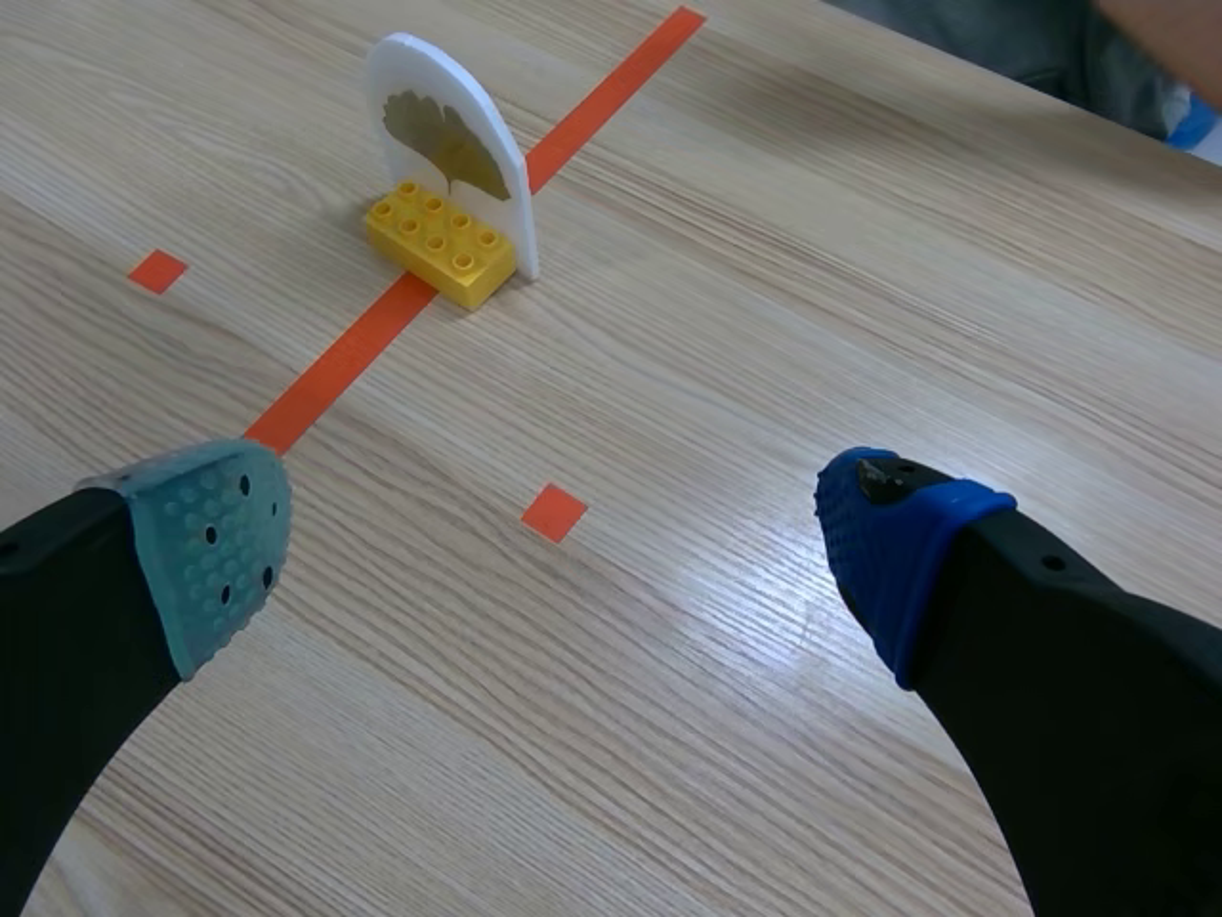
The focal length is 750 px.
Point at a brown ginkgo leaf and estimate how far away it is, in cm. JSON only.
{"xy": [453, 146], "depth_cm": 30.5}
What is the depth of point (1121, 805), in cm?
6.8
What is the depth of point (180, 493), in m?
0.091
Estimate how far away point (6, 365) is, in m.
0.313
